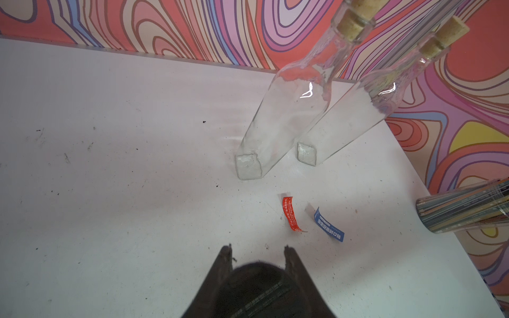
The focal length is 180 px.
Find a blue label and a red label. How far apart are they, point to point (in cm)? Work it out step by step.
Blue label: pixel (324, 224), depth ≈ 34.2 cm
Red label: pixel (287, 200), depth ≈ 33.5 cm
Gap across the image ≈ 8.5 cm
Depth gap = 34.2 - 33.5 = 0.7 cm
Total distance = √(gap across the image² + depth gap²) = √(8.5² + 0.7²) = 8.5 cm
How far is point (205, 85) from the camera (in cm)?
39.4
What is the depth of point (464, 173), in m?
0.509
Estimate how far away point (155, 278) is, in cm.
22.5
